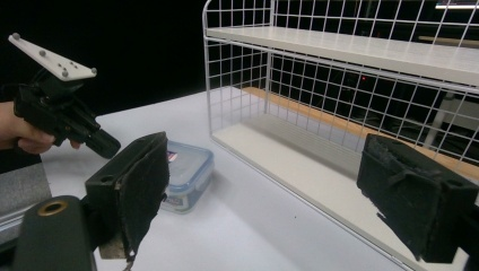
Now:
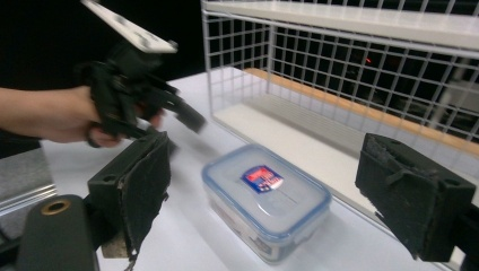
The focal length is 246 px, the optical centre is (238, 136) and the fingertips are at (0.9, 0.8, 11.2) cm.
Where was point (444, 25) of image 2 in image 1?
[428, 59]
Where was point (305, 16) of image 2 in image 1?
[300, 45]
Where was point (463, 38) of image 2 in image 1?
[446, 73]
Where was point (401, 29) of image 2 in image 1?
[389, 61]
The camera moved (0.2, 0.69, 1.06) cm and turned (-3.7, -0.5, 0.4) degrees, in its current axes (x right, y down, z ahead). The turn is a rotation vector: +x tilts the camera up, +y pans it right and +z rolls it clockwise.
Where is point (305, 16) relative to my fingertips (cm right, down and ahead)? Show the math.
Match in image 1: (300, 45)
Lens distortion: small, but the point shifts too little to triangulate reliably
Depth ≈ 26.5 cm
Right of the camera = (x - centre x) · depth / focal length = (305 - 238) · 26.5 / 246 = 7.2 cm
Down from the camera = (y - centre y) · depth / focal length = (16 - 136) · 26.5 / 246 = -12.9 cm
Offset = (right, down, depth) - fingertips = (7.2, -12.9, 26.5) - (0.9, 0.8, 11.2) = (6.3, -13.7, 15.3) cm
Between the fingers? no
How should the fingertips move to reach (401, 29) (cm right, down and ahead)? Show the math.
Match in image 1: (389, 61)
Lens distortion: small
Corrected for the turn = (389, 61) rotated by (3.7, 0.5, -0.4) degrees = (395, 42)
Shift in y = 42 - 29 = 13 px
Pixels from centre = 42 - 136 = -94 px
Depth = (focal length · move down - pixels from centre · move ahead) / shift = (246 · 0.69 - (-94) · 1.06) / 13 = (169.74 - (-99.64)) / 13 = 269.38 / 13 = 20.7 cm
Right of the camera ≈ 13.9 cm
Down from the camera ≈ -9.1 cm
Offset = (right, down, depth) - fingertips = (13.9, -9.1, 20.7) - (0.9, 0.8, 11.2) = (13.0, -9.9, 9.5) cm
Between the fingers? no
